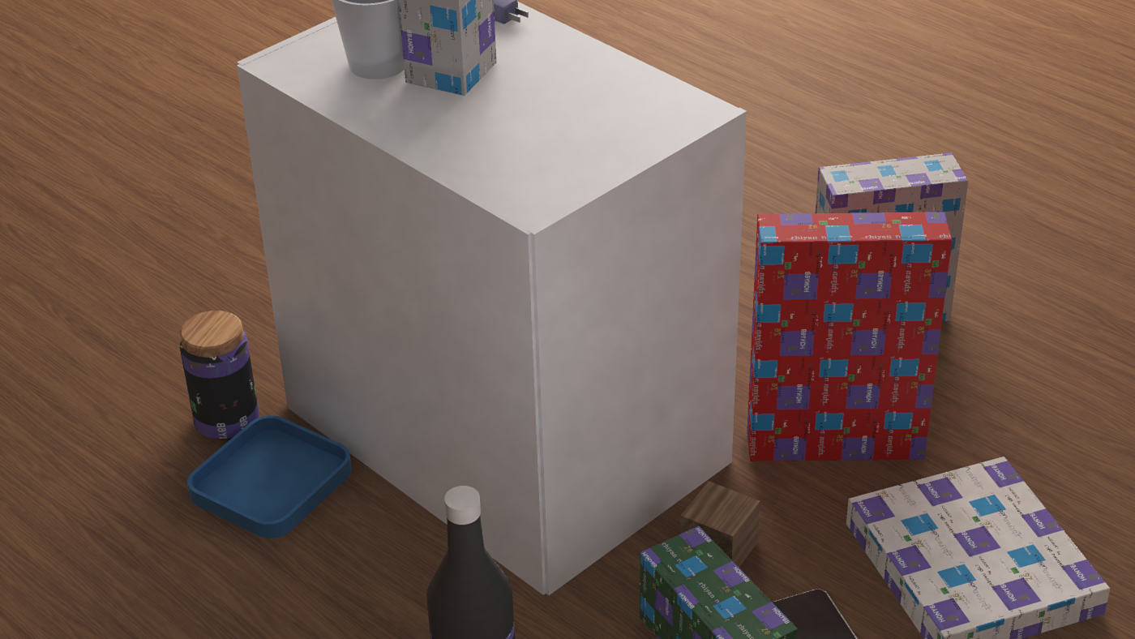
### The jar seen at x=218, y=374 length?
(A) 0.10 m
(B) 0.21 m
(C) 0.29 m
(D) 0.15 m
D

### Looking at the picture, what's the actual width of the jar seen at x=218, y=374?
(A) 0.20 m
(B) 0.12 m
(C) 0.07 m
C

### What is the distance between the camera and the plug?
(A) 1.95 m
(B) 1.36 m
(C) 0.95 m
A

